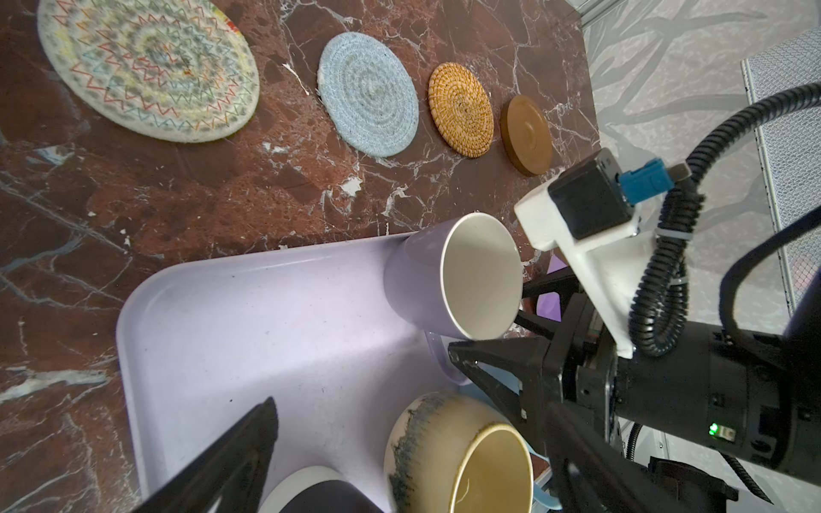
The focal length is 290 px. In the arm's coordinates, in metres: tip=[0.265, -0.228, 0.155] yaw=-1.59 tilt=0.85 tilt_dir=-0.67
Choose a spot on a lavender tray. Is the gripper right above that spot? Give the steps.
Lavender tray: at (266, 332)
Spot straight below the gripper: (292, 361)
Error right in the picture ~ -0.019 m
Error up in the picture ~ 0.019 m
Picture right, in the arm's axes = (cos(yaw), sin(yaw)) = (cos(-1.59), sin(-1.59)) = (-0.019, -1.000)
Picture up, in the arm's axes = (-sin(yaw), cos(yaw)) = (1.000, -0.019)
Move = error right * picture right + error up * picture up = -0.019 * (-0.019, -1.000) + 0.019 * (1.000, -0.019) = (0.019, 0.019) m
New position = tip + move = (0.265, -0.228) + (0.019, 0.019) = (0.284, -0.209) m
Length of the move = sqrt(0.019**2 + 0.019**2) = 0.027 m
Lined up (within 0.02 m)? 0.027 >= 0.02, so no
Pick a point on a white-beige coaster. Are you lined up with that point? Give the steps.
White-beige coaster: at (146, 66)
Spot straight below the gripper: (292, 361)
Error right in the picture ~ -0.099 m
Error up in the picture ~ 0.171 m
Picture right, in the arm's axes = (cos(yaw), sin(yaw)) = (cos(-1.59), sin(-1.59)) = (-0.019, -1.000)
Picture up, in the arm's axes = (-sin(yaw), cos(yaw)) = (1.000, -0.019)
Move = error right * picture right + error up * picture up = -0.099 * (-0.019, -1.000) + 0.171 * (1.000, -0.019) = (0.173, 0.096) m
New position = tip + move = (0.265, -0.228) + (0.173, 0.096) = (0.438, -0.132) m
Length of the move = sqrt(0.173**2 + 0.096**2) = 0.198 m
Lined up (within 0.02 m)? 0.198 >= 0.02, so no
